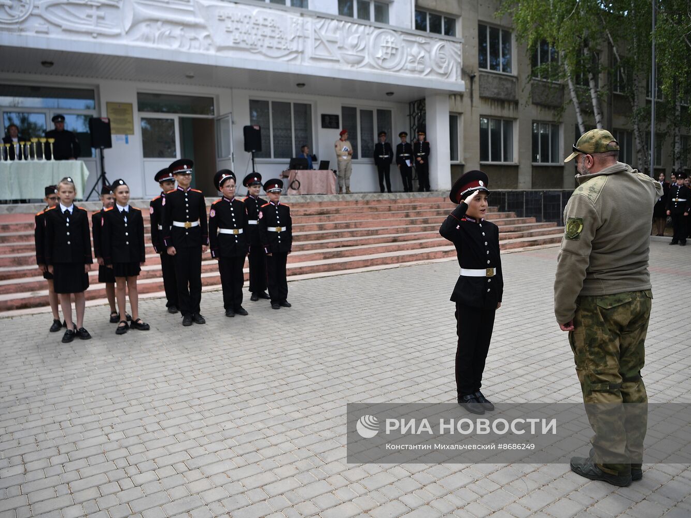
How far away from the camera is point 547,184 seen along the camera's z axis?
83.3 feet

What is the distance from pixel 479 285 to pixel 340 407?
5.09ft

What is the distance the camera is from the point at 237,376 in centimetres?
556

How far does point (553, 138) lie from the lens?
2580cm

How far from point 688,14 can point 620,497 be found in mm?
18982

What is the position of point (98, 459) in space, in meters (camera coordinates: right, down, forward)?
(-1.73, 1.41, 3.90)

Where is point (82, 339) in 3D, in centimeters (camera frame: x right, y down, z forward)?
(-334, 102, 706)

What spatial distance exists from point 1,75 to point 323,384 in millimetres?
13304

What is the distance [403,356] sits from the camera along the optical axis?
6.03m

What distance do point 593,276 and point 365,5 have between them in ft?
60.1

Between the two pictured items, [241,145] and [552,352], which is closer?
[552,352]

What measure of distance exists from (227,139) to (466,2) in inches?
470

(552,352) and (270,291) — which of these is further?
(270,291)

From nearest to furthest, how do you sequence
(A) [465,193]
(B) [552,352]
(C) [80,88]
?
(A) [465,193], (B) [552,352], (C) [80,88]

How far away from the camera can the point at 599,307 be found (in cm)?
329

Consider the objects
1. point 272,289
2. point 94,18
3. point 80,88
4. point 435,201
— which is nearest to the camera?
point 272,289

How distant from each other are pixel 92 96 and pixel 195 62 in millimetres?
3486

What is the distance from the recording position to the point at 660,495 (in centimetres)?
322

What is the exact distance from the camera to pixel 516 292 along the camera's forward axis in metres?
9.46

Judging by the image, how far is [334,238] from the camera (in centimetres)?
1343

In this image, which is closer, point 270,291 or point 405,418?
point 405,418

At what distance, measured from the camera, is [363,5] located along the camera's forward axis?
19245 millimetres

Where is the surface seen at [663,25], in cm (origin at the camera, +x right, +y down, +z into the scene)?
(960, -707, 1666)
